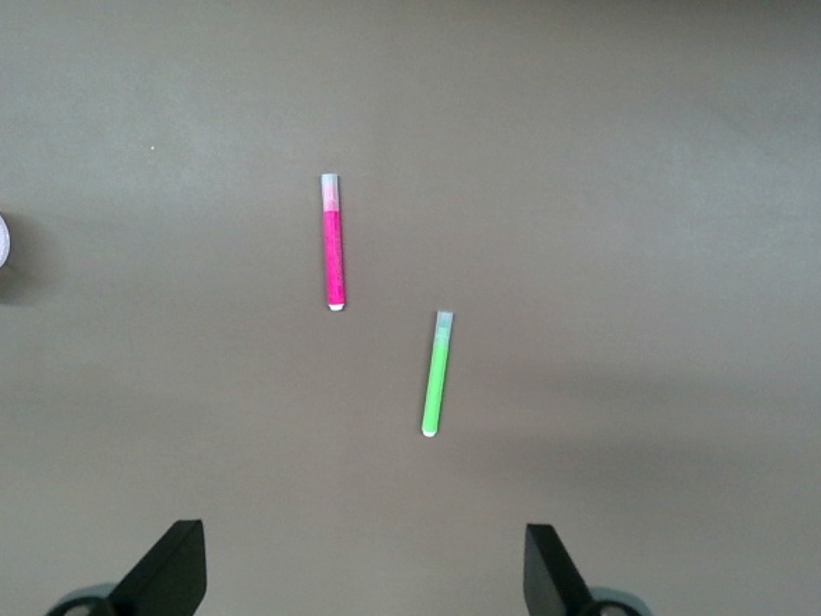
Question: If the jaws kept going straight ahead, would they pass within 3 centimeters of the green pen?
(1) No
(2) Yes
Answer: 1

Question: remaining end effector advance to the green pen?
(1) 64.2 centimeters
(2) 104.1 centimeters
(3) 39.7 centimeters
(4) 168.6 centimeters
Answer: 3

